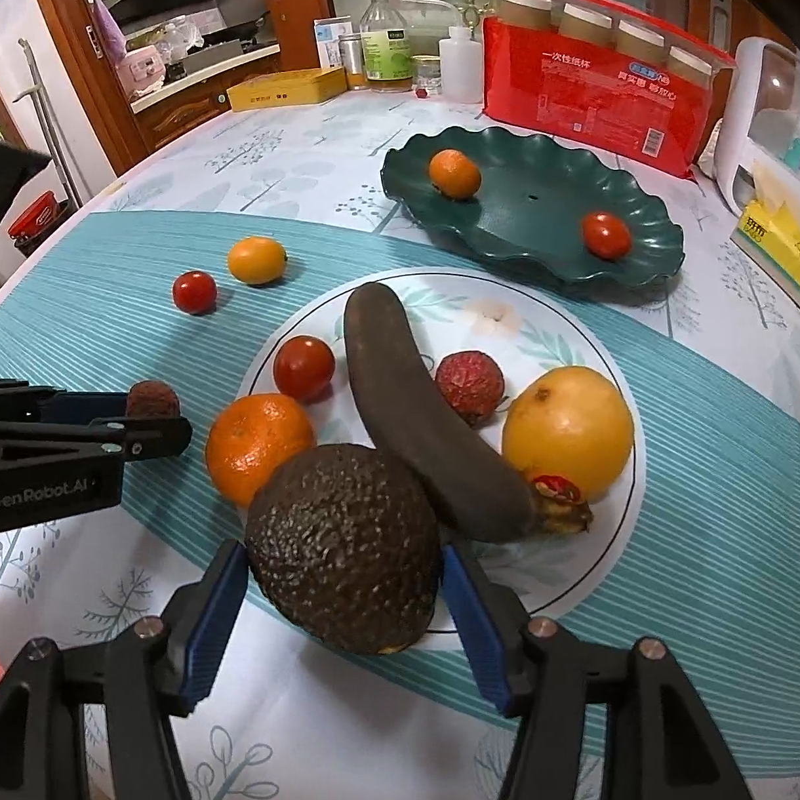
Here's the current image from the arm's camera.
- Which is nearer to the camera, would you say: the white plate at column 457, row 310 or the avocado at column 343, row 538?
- That would be the avocado.
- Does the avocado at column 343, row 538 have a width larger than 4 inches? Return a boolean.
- false
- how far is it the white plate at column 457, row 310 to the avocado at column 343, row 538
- About 0.154 meters.
